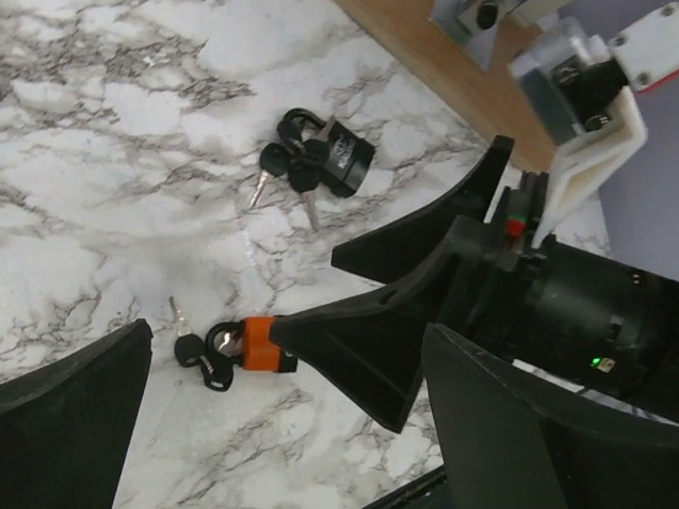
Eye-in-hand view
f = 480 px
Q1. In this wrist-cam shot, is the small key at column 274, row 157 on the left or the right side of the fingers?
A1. That's left.

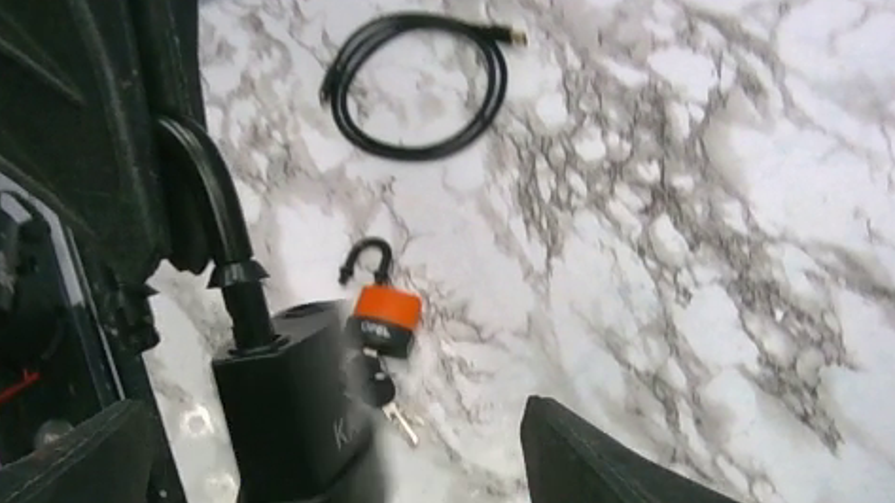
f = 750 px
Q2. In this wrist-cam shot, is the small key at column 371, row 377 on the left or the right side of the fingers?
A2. That's right.

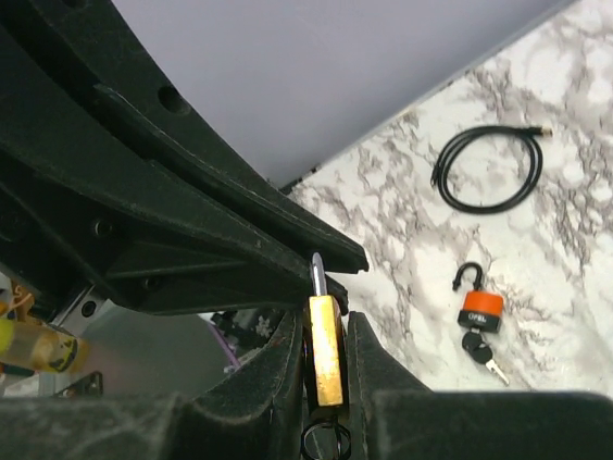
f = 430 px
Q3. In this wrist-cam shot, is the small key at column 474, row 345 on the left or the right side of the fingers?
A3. That's right.

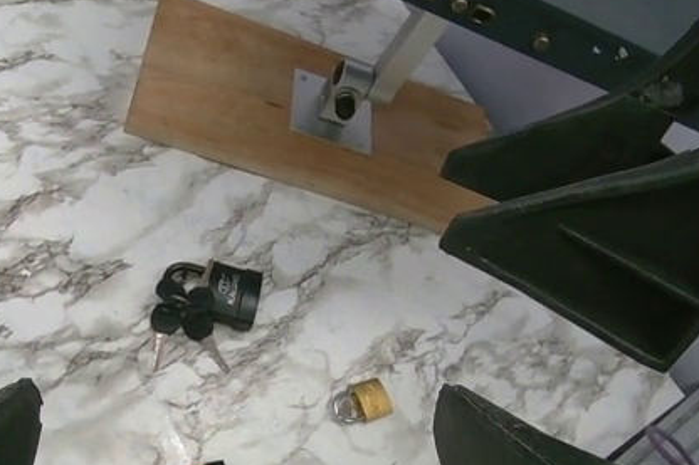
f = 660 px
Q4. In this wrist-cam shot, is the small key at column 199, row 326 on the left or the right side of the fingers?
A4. That's left.

